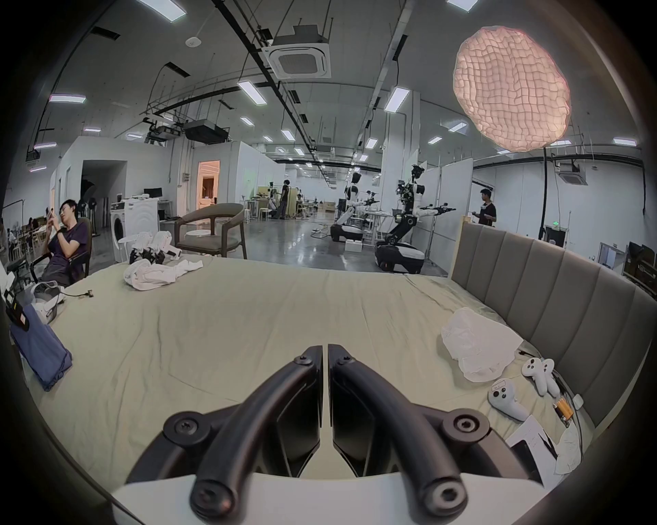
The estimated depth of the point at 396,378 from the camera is 36.0 cm.
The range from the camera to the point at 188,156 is 548.0 cm.
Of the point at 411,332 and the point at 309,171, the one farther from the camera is the point at 309,171.
